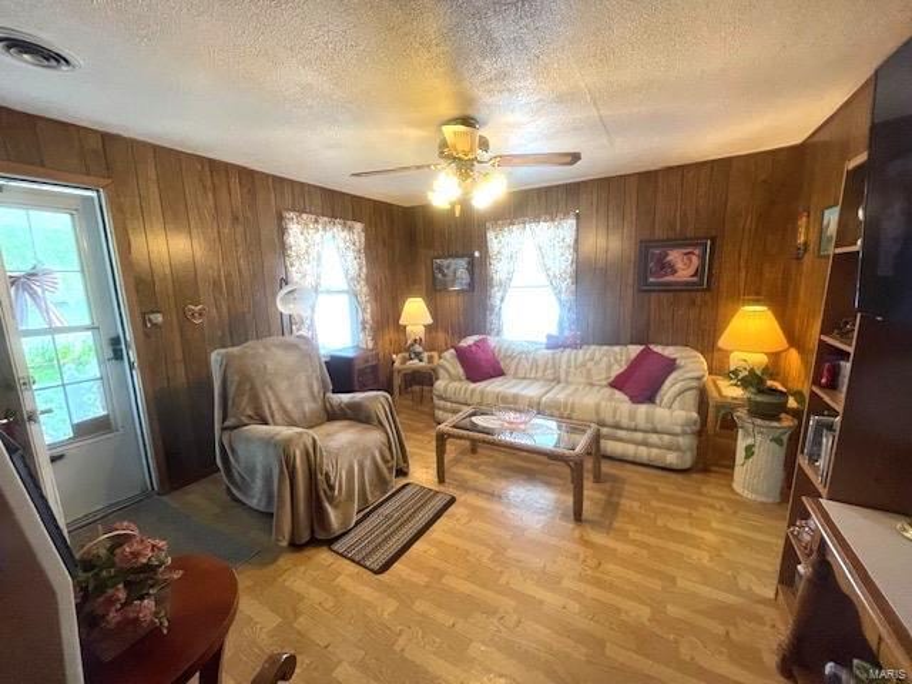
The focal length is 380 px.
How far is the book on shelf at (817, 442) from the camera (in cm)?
157.1
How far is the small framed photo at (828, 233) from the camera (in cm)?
232.5
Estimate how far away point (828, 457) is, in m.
1.44
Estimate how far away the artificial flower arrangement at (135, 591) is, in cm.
85.6
